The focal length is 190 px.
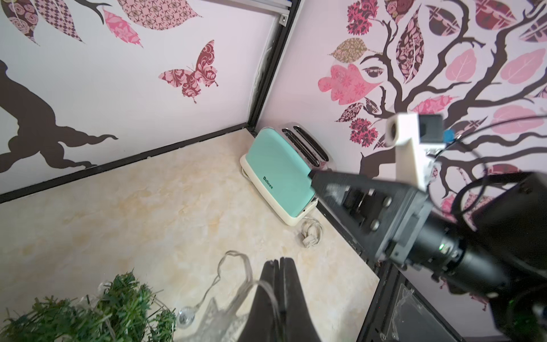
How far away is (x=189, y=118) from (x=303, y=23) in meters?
0.473

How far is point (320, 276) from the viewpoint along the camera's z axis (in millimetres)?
550

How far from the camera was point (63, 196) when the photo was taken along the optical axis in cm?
43.2

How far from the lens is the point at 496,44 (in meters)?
0.370

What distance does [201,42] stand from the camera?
0.519 m

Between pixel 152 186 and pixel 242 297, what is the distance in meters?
0.357

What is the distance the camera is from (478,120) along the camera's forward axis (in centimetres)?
41.9

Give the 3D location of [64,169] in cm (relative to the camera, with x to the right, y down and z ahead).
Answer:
(-52.0, 1.3, 47.1)

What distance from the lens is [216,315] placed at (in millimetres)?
407

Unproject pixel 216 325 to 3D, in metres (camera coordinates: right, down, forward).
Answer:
(-0.123, 0.313, 0.397)

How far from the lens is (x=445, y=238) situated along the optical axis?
0.187m

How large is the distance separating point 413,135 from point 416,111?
36.6 cm

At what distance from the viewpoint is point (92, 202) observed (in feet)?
1.464

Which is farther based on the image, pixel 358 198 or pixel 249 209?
pixel 249 209

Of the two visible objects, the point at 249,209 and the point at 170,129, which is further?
the point at 170,129

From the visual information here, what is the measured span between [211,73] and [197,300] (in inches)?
22.83

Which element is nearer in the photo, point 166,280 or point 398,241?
point 398,241

